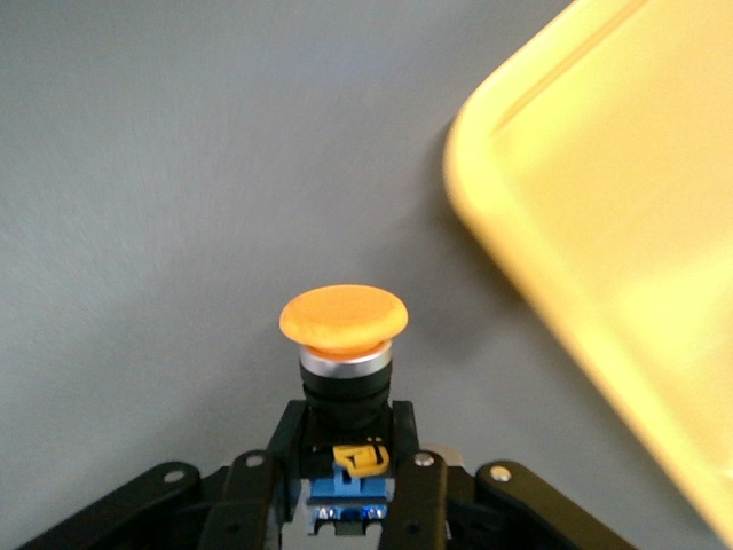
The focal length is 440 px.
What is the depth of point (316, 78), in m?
0.190
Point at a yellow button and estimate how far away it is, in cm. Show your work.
Location: (341, 321)
Endpoints: (280, 321), (407, 321)
Apparent size = 407 − 280 = 127 px
True size ≈ 3.8 cm
Distance from the camera = focal length × true size / apparent size = 440 × 3.8 / 127 = 13.2 cm
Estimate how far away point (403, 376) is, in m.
0.240
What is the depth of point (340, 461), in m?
0.135
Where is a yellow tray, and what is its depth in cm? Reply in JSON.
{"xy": [589, 155], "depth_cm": 20.7}
